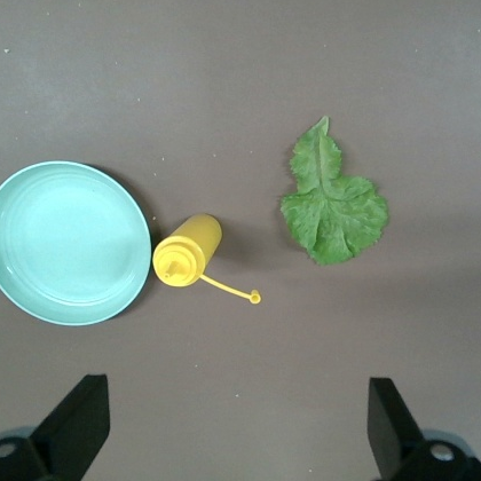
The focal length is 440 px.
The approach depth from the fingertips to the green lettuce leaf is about 14.4 in.
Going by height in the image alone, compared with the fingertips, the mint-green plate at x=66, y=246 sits higher.
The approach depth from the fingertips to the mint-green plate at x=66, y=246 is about 14.8 in.
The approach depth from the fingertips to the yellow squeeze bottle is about 8.9 in.
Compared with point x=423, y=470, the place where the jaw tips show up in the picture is higher.
